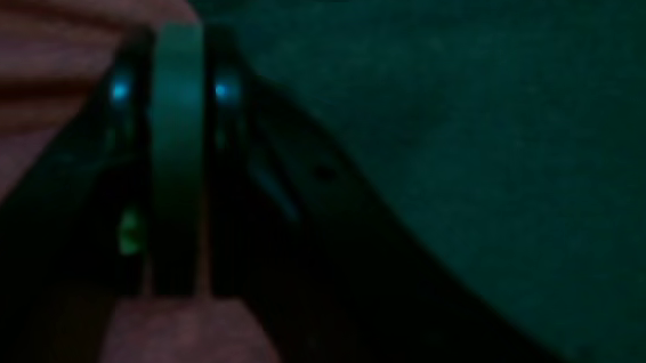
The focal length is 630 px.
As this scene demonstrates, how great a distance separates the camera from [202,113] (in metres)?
0.088

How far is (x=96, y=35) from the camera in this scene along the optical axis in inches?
4.39

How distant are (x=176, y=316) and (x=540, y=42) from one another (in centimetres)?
9.8

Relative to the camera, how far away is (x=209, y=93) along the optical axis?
91 millimetres

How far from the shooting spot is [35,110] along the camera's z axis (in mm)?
107

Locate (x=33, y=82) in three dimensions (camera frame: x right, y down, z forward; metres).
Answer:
(-0.053, -0.018, 0.106)

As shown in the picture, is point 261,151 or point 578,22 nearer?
point 261,151

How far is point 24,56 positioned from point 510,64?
4.01 inches

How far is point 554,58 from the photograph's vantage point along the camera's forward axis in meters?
0.148

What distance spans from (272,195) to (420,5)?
0.074 m

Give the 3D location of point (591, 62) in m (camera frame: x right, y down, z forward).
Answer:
(0.058, -0.027, 0.151)

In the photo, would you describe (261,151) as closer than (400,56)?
Yes

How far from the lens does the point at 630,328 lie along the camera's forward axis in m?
0.171

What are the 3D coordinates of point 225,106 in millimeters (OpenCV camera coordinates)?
(-14, -11, 89)

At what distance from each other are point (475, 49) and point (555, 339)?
0.072 m

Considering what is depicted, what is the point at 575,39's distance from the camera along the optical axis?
14.9cm

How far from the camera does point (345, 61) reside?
13.3cm

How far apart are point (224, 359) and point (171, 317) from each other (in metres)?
0.015

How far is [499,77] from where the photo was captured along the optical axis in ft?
0.475
